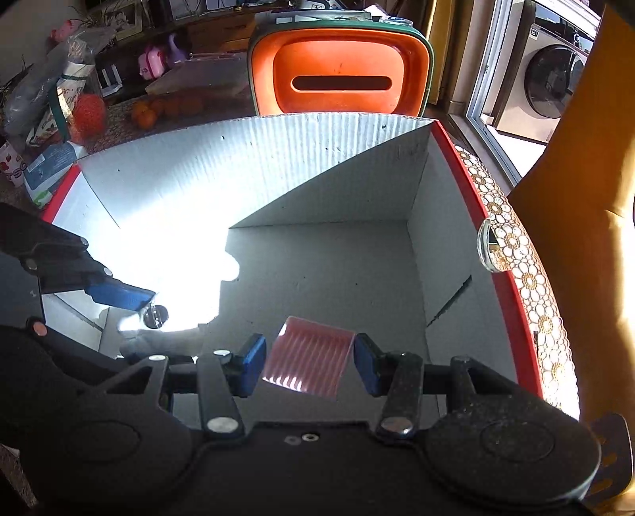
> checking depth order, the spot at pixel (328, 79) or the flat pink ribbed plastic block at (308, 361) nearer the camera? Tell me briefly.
The flat pink ribbed plastic block at (308, 361), it seems.
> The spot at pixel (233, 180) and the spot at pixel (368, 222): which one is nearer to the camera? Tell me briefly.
The spot at pixel (233, 180) is closer to the camera.
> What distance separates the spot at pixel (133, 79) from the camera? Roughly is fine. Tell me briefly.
1.34 meters.
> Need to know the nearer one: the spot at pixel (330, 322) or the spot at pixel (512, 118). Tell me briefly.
Closer: the spot at pixel (330, 322)
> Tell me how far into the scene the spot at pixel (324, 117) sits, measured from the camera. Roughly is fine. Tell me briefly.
0.17 meters, roughly.
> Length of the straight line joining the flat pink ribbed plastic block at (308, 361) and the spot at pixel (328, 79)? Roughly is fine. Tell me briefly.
roughly 0.26 meters
